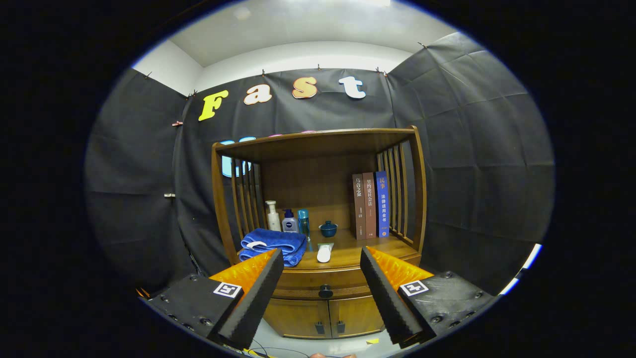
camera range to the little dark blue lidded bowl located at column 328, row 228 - 23.7 in
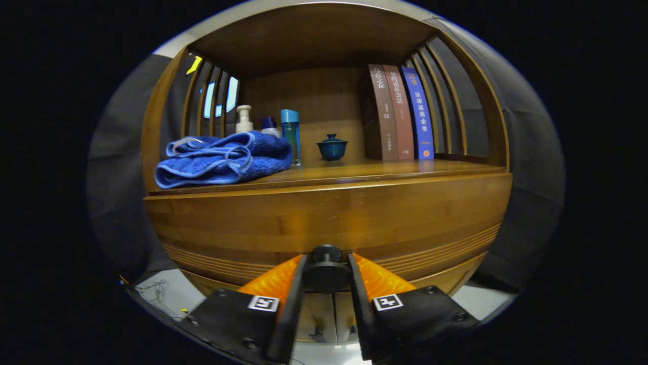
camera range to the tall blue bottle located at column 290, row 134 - 13.4 in
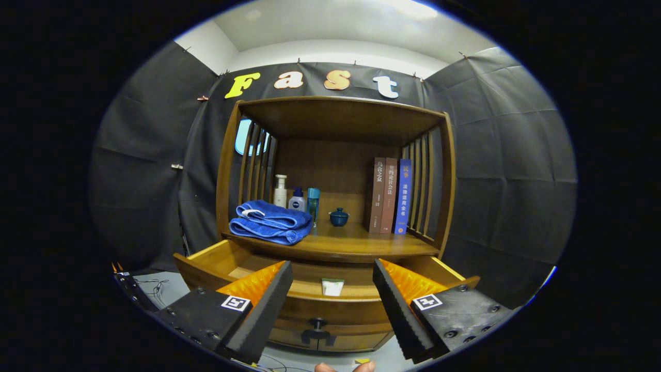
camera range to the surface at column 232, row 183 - 39.8 in
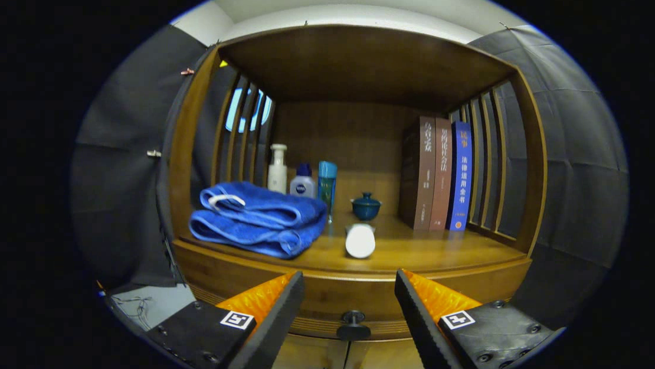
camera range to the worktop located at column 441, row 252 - 8.8 in
